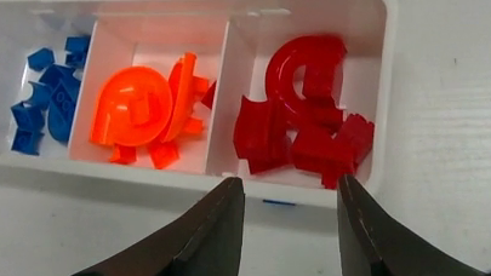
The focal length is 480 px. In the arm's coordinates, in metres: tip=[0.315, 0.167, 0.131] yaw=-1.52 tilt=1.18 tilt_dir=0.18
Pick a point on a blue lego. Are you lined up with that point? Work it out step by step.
Blue lego: at (41, 59)
Where the gripper would land if lowered straight down: (330, 202)
Gap right in the image ~ -0.216 m
Gap up in the image ~ 0.114 m
Image right, in the arm's axes = (cos(yaw), sin(yaw)) = (cos(-1.52), sin(-1.52)) = (0.051, -0.999)
Image up, in the arm's axes = (-sin(yaw), cos(yaw)) = (0.999, 0.051)
Move = gap right * image right + gap up * image up = -0.216 * (0.051, -0.999) + 0.114 * (0.999, 0.051) = (0.103, 0.222) m
New position = tip + move = (0.315, 0.167) + (0.103, 0.222) = (0.418, 0.389) m
Distance to move = sqrt(0.103**2 + 0.222**2) = 0.245 m
Lined up (within 0.02 m)? 0.245 >= 0.02, so no
